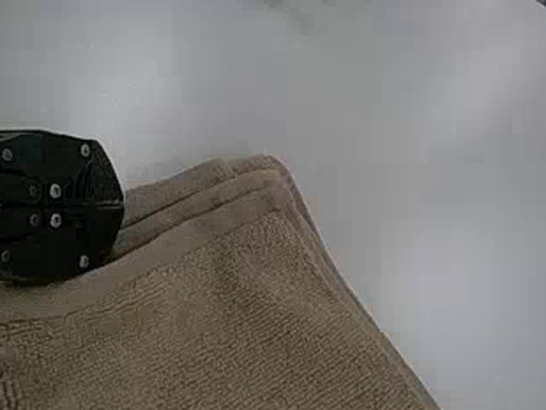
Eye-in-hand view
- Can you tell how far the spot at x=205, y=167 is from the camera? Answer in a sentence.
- I'd estimate 9.3 in.
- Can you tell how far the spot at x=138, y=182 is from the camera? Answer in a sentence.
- I'd estimate 9.0 in.
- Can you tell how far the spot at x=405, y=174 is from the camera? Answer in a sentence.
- I'd estimate 12.6 in.
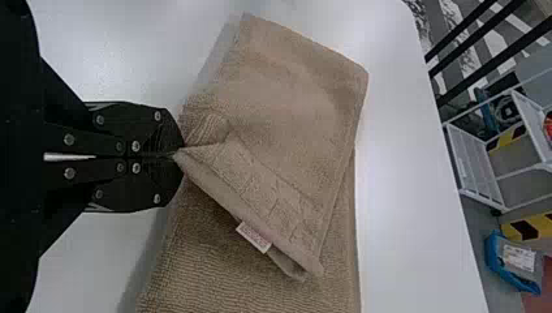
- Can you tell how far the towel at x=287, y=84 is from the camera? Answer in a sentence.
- I'd estimate 12.1 in.
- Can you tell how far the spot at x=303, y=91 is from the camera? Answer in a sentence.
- I'd estimate 12.3 in.
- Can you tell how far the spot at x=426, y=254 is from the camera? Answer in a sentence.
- I'd estimate 11.9 in.
